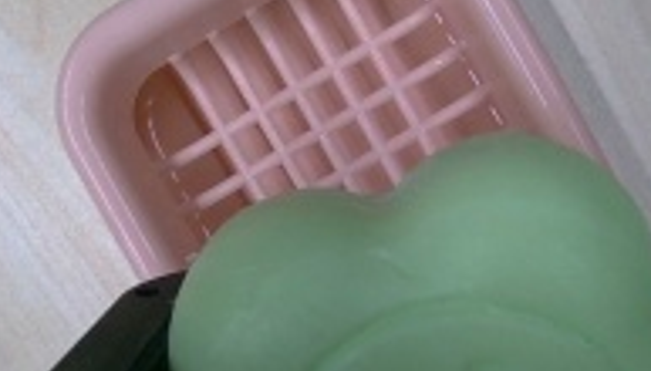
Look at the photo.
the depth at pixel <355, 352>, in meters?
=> 0.065 metres
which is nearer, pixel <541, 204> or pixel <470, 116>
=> Pixel <541, 204>
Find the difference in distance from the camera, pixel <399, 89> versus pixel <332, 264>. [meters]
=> 0.080 metres
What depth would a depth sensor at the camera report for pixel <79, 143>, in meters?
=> 0.139 metres
